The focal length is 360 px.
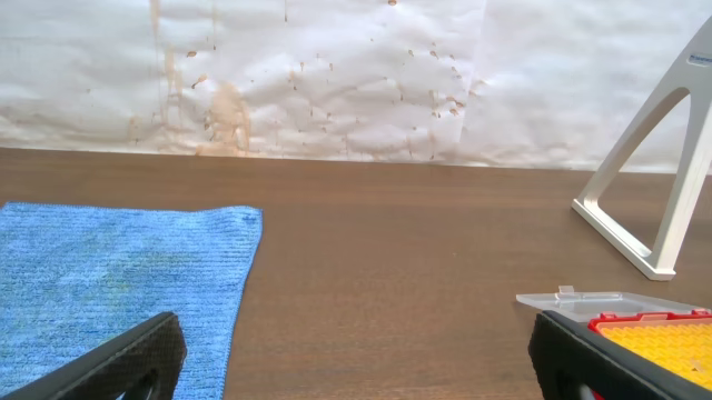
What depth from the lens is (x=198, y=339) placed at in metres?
0.277

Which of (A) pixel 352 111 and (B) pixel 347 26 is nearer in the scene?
(B) pixel 347 26

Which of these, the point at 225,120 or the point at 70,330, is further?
the point at 225,120

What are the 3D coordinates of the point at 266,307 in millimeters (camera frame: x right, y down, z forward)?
(-72, 93, 316)

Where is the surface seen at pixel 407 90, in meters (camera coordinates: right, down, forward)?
(0.094, -0.175, 0.569)

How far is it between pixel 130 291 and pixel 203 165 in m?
0.269

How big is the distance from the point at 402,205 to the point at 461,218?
80mm

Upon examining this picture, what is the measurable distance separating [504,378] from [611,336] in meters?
0.081

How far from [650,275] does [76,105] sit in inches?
30.25

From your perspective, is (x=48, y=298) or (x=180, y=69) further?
(x=180, y=69)

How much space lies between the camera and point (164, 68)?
0.509 meters

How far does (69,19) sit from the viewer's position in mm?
461

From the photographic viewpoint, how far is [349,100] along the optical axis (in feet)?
1.858

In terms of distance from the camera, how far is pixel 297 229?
1.386 feet

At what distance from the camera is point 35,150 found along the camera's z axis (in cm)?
53.2

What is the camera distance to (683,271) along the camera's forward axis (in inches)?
16.48

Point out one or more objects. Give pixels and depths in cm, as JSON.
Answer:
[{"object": "tip box", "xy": [659, 338], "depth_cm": 25.8}, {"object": "blue cloth", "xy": [112, 279], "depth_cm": 32.1}]

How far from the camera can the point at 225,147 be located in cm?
57.7
